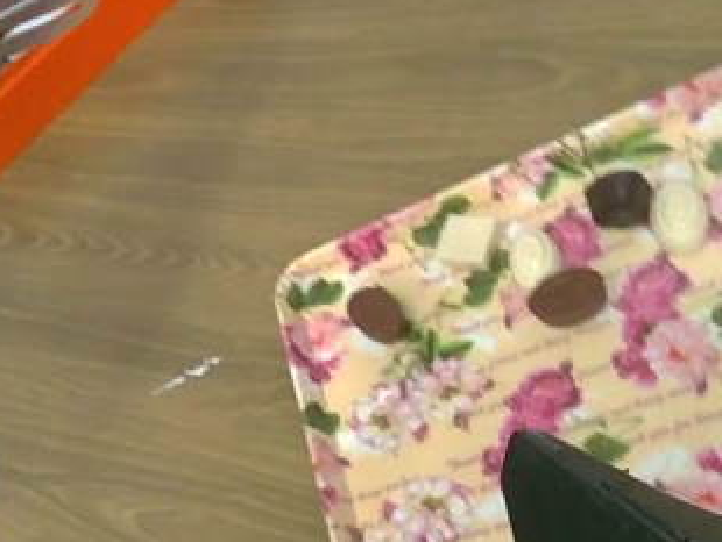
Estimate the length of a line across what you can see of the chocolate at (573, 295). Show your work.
True span: about 3.6 cm
Edges: (535, 315), (604, 280)
Span in the image = sqrt((604 - 535)^2 + (315 - 280)^2) = 77 px
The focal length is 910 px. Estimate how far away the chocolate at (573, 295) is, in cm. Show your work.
Distance = focal length * true span / span in the image = 910 * 3.6 / 77 = 42.5 cm
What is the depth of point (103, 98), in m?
0.693
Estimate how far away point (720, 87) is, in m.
0.452
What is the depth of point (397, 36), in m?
0.579
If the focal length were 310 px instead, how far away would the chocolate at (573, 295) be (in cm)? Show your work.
Distance = focal length * true span / span in the image = 310 * 3.6 / 77 = 14.5 cm
